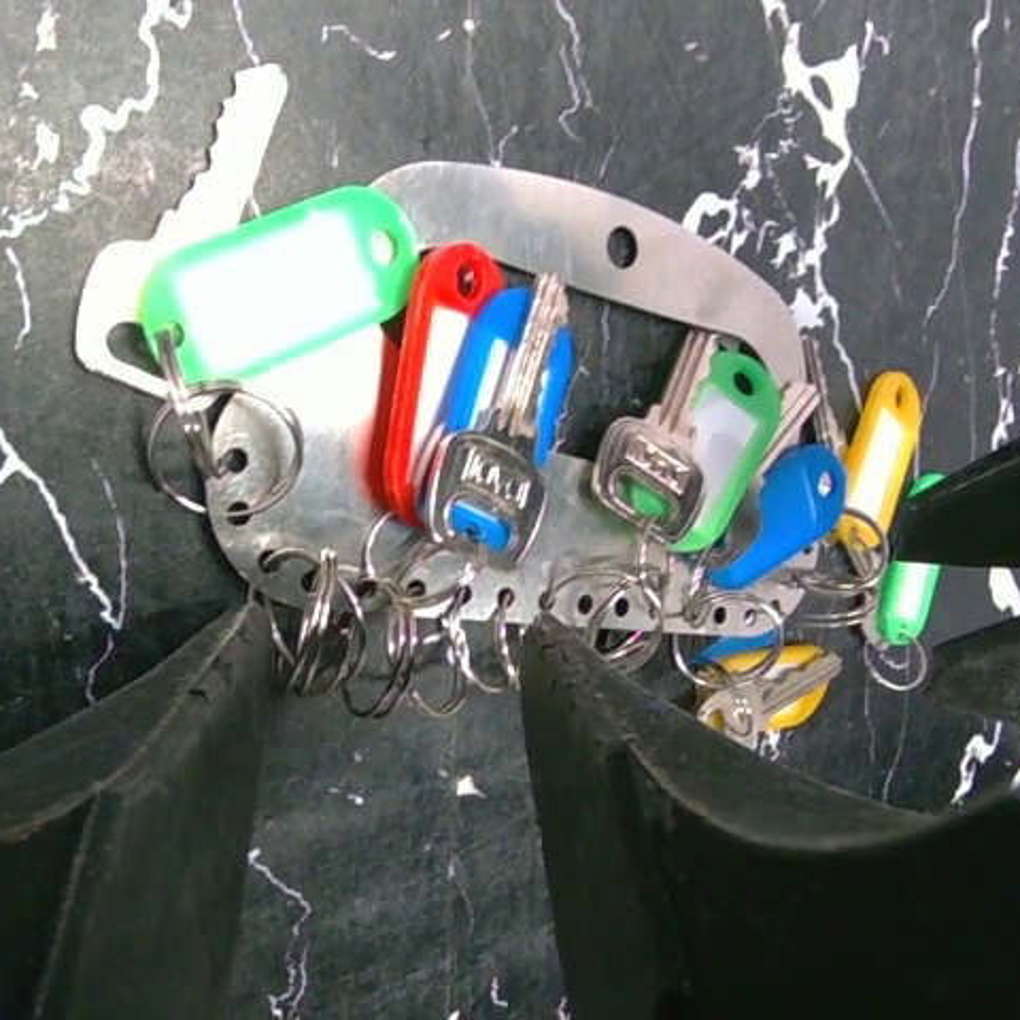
**Question:** Does the green tag at x=300, y=277 surpass 9 millimeters in width?
**Answer:** yes

**Question:** the depth at the green-tagged key at x=908, y=589? Measure in millimetres. No need to be exact.
**Answer:** around 251 millimeters

**Question:** What's the camera's distance to the green tag at x=300, y=277? Measure in millimetres. No need to be exact.
**Answer:** around 141 millimeters

